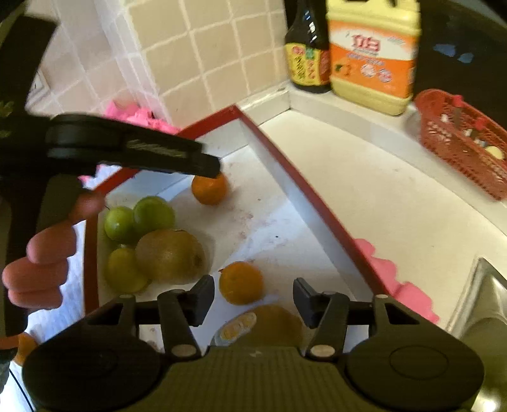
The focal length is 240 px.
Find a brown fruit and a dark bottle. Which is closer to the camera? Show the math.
Brown fruit: at (168, 255), depth ≈ 19.1 cm
Dark bottle: at (307, 40), depth ≈ 30.3 cm
Comparison: 19.1 < 30.3
Closer to the camera: brown fruit
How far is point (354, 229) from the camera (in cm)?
26.6
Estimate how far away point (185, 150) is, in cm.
12.4
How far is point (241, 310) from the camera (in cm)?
19.8
